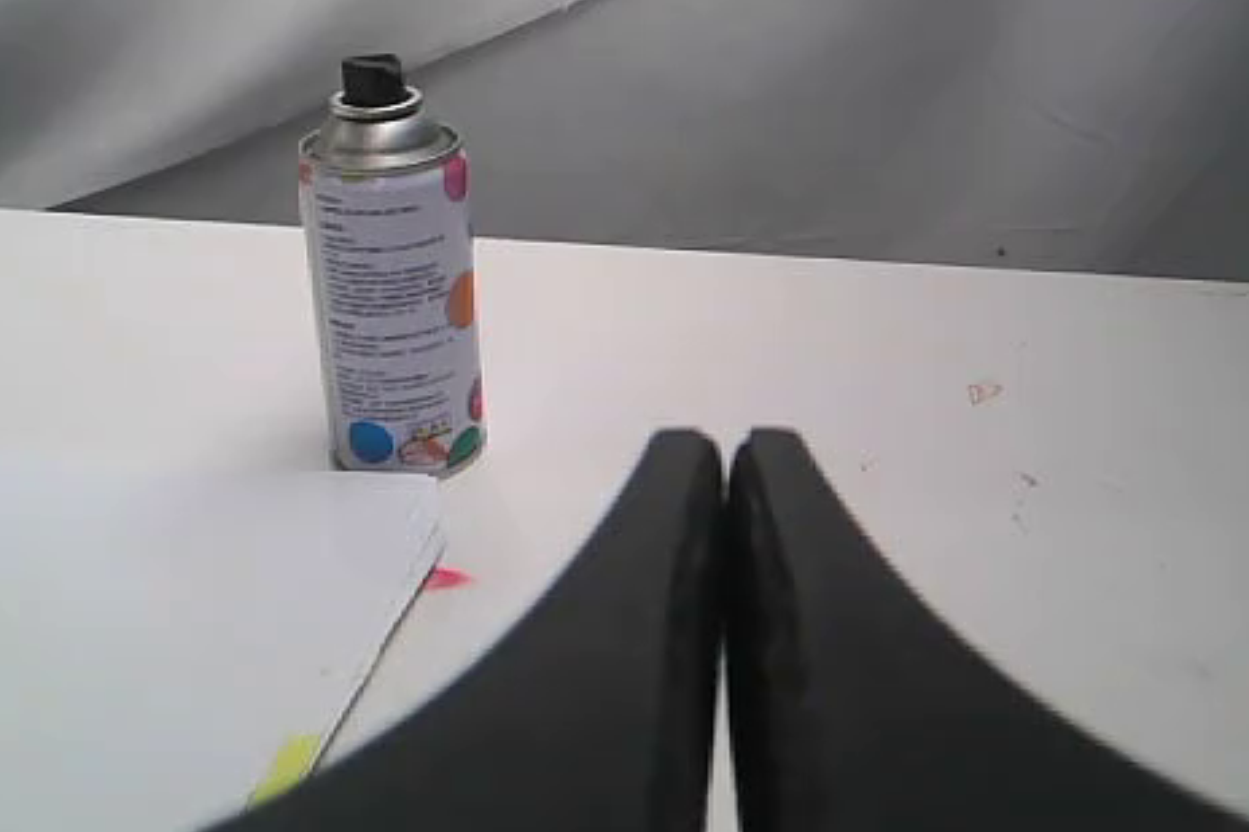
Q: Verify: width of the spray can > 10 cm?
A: nope
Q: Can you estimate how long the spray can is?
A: 15.7 cm
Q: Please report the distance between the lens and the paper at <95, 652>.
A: 42.3 cm
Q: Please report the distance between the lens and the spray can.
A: 46.7 cm
